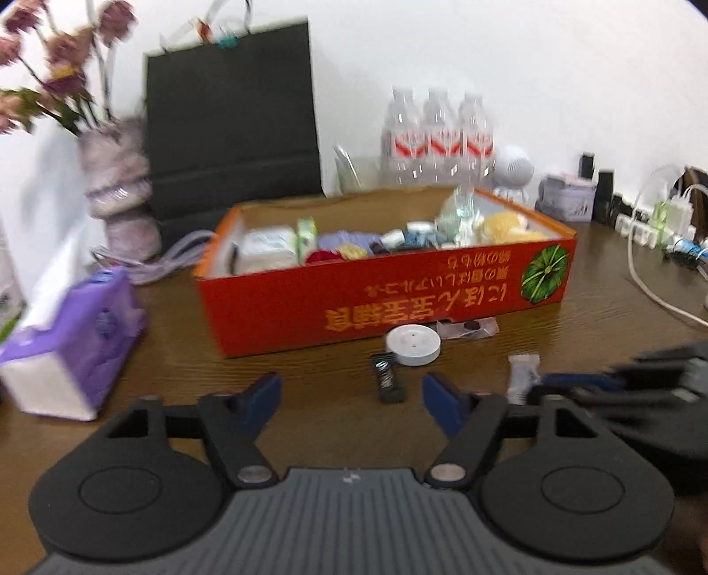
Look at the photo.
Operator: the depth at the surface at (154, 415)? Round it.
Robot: 0.08 meters
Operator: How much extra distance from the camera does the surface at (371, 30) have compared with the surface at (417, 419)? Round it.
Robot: 0.23 meters
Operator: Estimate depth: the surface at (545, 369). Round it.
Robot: 0.21 meters
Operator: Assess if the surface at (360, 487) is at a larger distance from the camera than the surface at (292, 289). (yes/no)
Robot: No
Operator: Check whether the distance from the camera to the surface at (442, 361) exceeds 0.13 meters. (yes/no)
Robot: Yes
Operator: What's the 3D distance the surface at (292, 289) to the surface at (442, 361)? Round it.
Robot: 0.12 meters
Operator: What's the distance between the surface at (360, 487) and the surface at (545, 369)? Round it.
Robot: 0.21 meters
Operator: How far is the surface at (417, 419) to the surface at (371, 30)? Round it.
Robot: 0.56 meters
